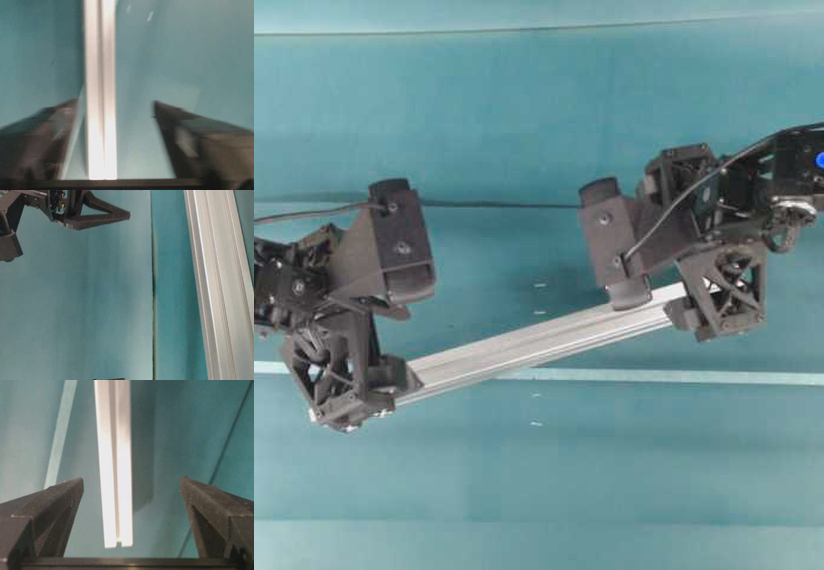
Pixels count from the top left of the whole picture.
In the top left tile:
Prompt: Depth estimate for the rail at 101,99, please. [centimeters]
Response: 31.1 cm

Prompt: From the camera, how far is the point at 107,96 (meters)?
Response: 0.310 m

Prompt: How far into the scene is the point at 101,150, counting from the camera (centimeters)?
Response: 32.0 cm

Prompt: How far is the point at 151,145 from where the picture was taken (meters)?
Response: 0.341 m

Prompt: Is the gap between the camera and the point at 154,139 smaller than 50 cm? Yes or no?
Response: yes

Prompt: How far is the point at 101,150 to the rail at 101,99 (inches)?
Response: 2.6 in

